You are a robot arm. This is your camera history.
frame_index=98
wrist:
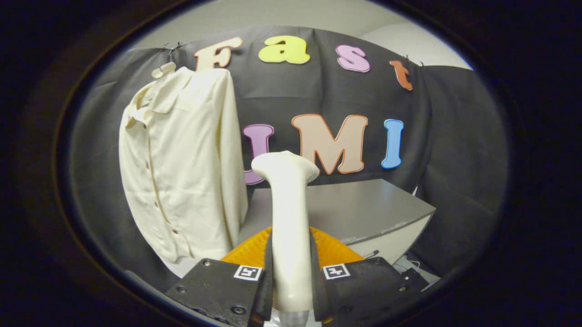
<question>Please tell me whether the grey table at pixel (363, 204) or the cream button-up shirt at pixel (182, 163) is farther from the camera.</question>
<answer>the grey table</answer>
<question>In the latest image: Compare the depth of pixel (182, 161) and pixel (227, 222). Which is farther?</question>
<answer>pixel (227, 222)</answer>
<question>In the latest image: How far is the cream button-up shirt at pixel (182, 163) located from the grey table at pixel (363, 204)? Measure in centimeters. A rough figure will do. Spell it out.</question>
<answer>forty-six centimetres</answer>
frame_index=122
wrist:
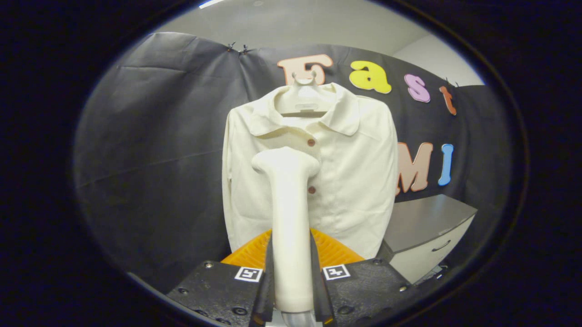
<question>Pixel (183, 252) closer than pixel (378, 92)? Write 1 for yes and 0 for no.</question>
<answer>1</answer>
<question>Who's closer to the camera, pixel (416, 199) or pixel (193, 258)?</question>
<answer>pixel (193, 258)</answer>
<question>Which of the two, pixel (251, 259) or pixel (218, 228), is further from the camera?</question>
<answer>pixel (218, 228)</answer>
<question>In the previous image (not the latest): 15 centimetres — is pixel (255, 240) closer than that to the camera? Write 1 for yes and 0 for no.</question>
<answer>1</answer>
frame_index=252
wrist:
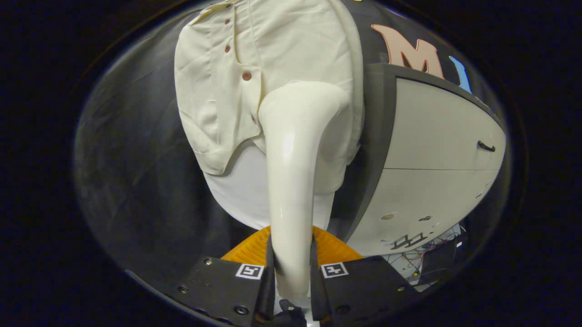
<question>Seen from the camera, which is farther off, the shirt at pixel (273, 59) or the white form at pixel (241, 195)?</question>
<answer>the white form</answer>
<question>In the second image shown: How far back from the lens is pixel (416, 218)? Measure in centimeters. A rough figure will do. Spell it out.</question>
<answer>thirty-five centimetres</answer>
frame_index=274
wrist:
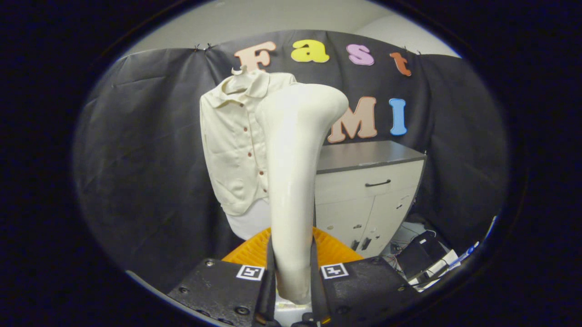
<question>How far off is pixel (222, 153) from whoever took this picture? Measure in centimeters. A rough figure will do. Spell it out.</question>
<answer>fifty centimetres</answer>
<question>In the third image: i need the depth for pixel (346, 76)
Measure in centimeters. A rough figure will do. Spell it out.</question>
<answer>twelve centimetres</answer>
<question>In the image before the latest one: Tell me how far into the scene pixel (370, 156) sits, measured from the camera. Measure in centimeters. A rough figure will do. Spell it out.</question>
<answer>nineteen centimetres</answer>
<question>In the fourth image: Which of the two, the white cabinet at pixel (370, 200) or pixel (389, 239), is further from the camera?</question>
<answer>pixel (389, 239)</answer>
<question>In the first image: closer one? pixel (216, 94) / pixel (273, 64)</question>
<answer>pixel (216, 94)</answer>
